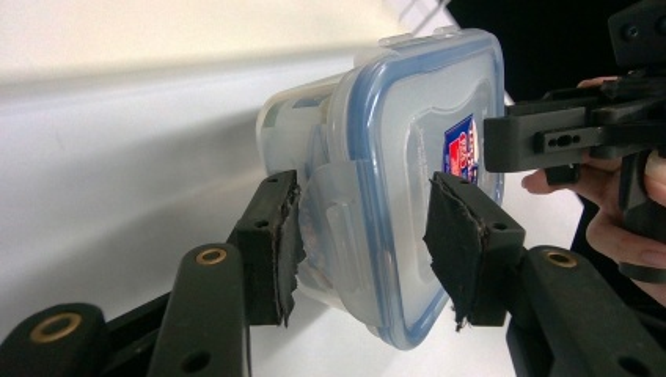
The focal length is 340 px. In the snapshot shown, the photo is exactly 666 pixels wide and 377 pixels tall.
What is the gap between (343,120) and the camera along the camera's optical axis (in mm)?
86

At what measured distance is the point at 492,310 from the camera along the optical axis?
7.6 cm

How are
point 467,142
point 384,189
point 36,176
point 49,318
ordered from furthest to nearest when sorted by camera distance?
point 467,142, point 36,176, point 384,189, point 49,318

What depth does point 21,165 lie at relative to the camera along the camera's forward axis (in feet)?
0.394

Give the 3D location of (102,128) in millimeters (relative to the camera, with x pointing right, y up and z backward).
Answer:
(-96, 25, -141)

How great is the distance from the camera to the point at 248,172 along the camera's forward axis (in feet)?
0.566

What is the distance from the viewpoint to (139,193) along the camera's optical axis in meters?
0.138

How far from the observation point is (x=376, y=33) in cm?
28.5

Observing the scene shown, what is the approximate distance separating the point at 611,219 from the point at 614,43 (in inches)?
3.98

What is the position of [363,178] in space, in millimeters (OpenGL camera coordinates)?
(8, 3, -87)

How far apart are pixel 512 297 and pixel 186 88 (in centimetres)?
16.9

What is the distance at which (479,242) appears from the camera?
72 millimetres

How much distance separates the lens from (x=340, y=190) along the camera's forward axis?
9.1 cm

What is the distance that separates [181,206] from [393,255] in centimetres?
9.7

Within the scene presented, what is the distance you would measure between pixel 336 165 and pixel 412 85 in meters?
0.036

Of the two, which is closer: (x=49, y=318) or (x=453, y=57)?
(x=49, y=318)

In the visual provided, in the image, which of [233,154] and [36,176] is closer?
[36,176]

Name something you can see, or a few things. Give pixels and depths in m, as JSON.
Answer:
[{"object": "box", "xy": [393, 189], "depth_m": 0.097}]
